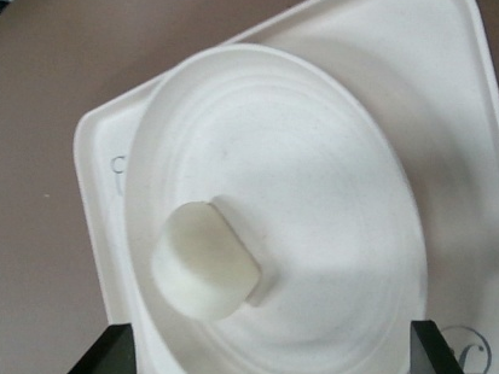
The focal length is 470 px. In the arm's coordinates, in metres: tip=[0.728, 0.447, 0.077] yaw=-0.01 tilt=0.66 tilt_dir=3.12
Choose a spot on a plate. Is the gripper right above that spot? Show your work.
Plate: at (312, 194)
Spot straight below the gripper: (374, 270)
Gap right in the image ≈ -0.035 m
Gap up in the image ≈ 0.034 m
Image right, in the arm's axes = (cos(yaw), sin(yaw)) = (cos(-0.01), sin(-0.01)) = (1.000, -0.010)
Image up, in the arm's axes = (-sin(yaw), cos(yaw)) = (0.010, 1.000)
Move = gap right × image right + gap up × image up = -0.035 × (1.000, -0.010) + 0.034 × (0.010, 1.000) = (-0.035, 0.034) m
Goal = tip + move = (0.728, 0.447) + (-0.035, 0.034) = (0.693, 0.481) m
Length of the move = √((-0.035)² + 0.034²) = 0.049 m
Lined up (within 0.02 m)? 0.049 ≥ 0.02, so no
